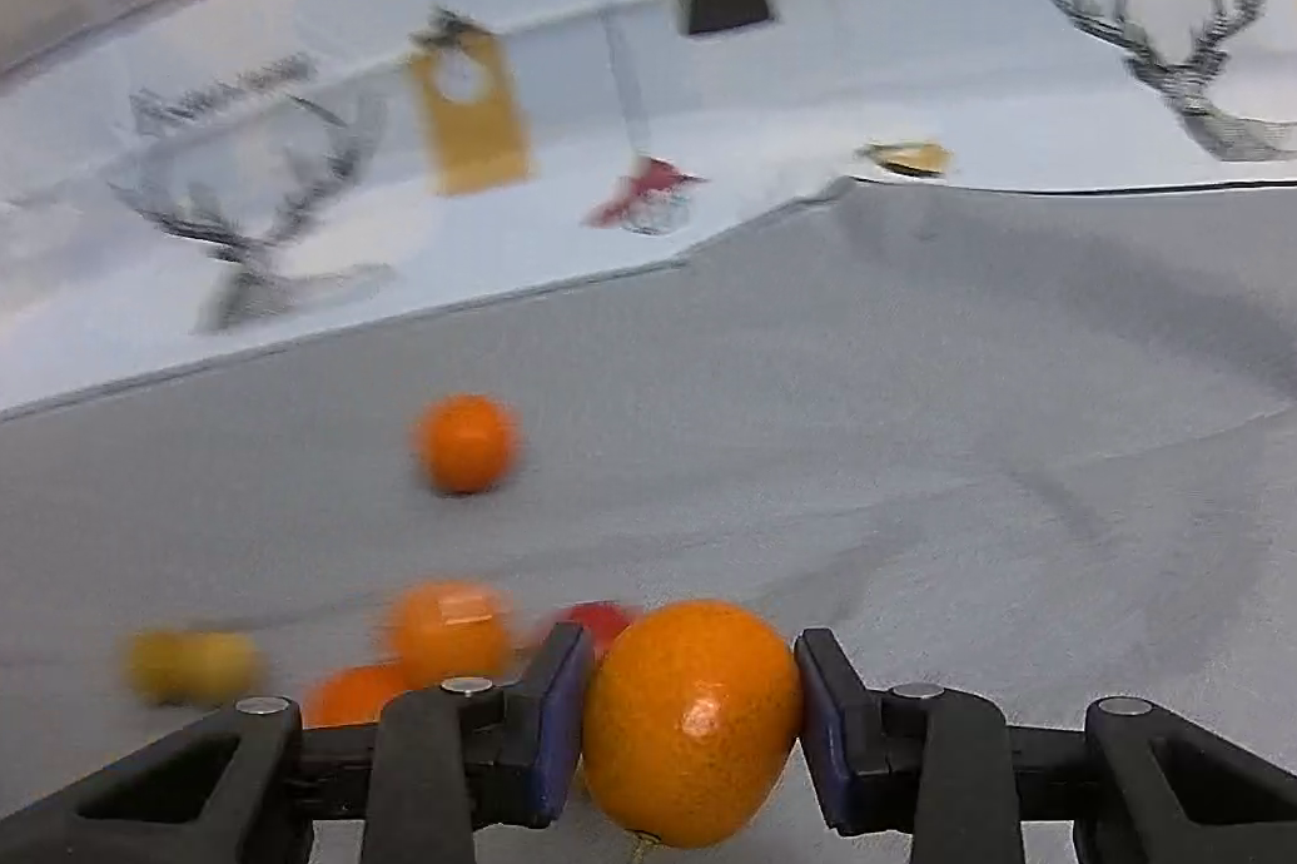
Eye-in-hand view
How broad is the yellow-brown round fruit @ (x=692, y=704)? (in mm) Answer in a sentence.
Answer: The real-world width of the yellow-brown round fruit @ (x=692, y=704) is close to 28 millimetres.
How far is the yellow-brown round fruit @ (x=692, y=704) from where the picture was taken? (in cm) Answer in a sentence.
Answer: Along the camera's viewing axis, the yellow-brown round fruit @ (x=692, y=704) is 11.8 centimetres out.
